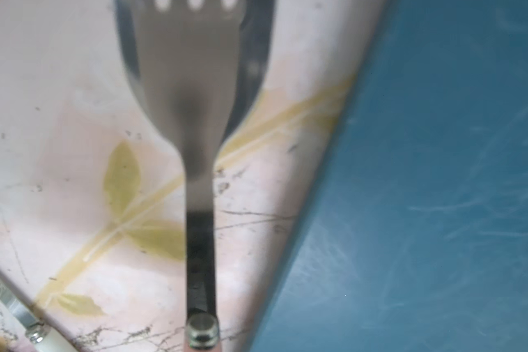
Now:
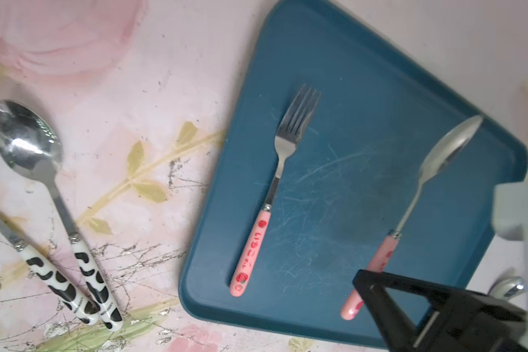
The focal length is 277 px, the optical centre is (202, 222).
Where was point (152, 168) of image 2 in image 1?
[161, 197]
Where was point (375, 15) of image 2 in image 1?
out of view
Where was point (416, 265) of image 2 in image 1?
out of view
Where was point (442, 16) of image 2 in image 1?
out of view
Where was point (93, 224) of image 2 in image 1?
[68, 303]
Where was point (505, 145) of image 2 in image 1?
out of view
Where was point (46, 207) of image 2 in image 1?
out of view
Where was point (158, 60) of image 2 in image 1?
out of view
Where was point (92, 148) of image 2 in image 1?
[25, 172]
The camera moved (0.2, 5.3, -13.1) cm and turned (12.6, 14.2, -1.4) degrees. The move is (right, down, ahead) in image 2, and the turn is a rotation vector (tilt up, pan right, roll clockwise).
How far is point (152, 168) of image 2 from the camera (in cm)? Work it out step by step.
In image 1: (161, 197)
Lens distortion: small
Corrected for the turn = (161, 197) rotated by (-12.6, -14.2, 1.4) degrees = (86, 257)
Disparity in y = 257 - 168 = 89 px
Pixels from centre = 257 - 222 = 35 px
Depth = (focal length * move down - pixels from centre * move ahead) / disparity = (277 * 5.3 - 35 * (-13.1)) / 89 = (1468.1 - (-458.5)) / 89 = 1926.6 / 89 = 21.6 cm
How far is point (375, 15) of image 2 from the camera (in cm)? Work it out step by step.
In image 1: out of view, so can't triangulate
Estimated depth ~ 23.7 cm
